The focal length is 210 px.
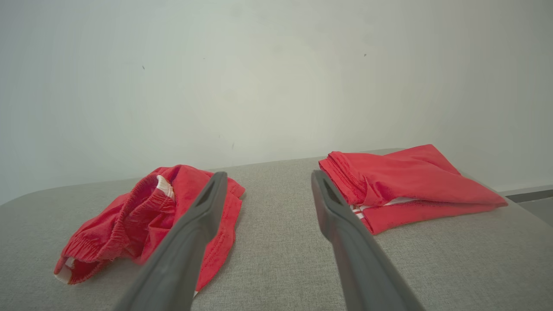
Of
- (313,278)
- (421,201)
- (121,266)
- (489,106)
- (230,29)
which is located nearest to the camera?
(313,278)

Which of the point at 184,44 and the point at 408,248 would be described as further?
the point at 184,44

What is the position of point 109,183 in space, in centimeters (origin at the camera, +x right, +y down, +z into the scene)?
(-38.1, 2.8, 46.9)

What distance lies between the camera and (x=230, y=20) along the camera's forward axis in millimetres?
506

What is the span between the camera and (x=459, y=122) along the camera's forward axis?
23.78 inches

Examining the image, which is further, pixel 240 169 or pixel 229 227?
pixel 240 169

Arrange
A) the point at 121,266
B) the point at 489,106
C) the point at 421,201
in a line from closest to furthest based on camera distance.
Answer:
the point at 121,266 < the point at 421,201 < the point at 489,106

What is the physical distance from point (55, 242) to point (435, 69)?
87.6 centimetres

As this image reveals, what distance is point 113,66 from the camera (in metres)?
0.541

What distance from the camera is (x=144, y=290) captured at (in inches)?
2.11

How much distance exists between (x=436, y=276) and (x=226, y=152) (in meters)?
0.561

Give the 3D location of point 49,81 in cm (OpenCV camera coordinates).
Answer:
(-63.1, -24.7, 55.0)

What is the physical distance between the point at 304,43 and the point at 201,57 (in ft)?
0.867

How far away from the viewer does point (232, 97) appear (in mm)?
576

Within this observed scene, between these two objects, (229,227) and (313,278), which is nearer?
(313,278)

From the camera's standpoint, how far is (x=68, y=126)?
1.965 feet

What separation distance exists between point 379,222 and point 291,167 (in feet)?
0.714

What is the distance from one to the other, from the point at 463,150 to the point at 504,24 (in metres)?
0.346

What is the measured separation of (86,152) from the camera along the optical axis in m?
0.632

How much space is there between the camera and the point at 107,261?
0.800 ft

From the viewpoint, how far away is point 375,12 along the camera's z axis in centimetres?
50.0

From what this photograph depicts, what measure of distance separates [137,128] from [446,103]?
2.916ft

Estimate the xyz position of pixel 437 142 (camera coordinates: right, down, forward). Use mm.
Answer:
(487, -87, 628)
